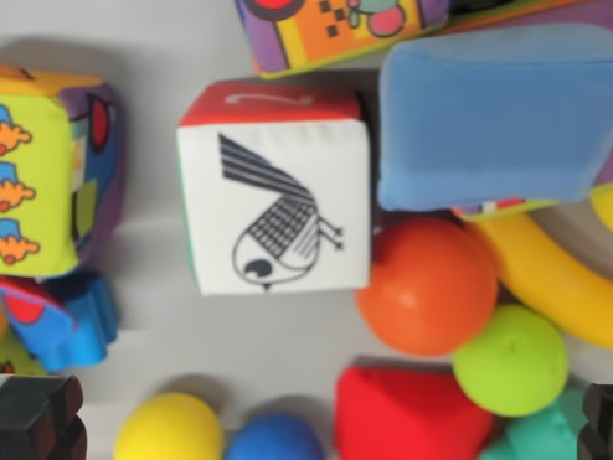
What is the depth value of the point at <19, 315>? Answer in centimeters.
=> It's about 32 cm away.
depth of the point at <487, 437>
Answer in centimeters.
=> The depth is 38 cm.
depth of the point at <111, 5>
Answer in centimeters.
=> It's roughly 31 cm from the lens.
What is the depth value of the point at <297, 311>? Answer in centimeters.
=> The point at <297, 311> sits about 37 cm away.
What depth does the camera see the point at <240, 29> at? Answer in centimeters.
=> It's roughly 31 cm from the lens.
Determine whether the point at <113, 242> is positioned at a distance of less than 60 cm from the camera. (yes/no)
=> yes
Estimate depth: the point at <485, 24>. Answer in centimeters.
=> Close to 24 cm.
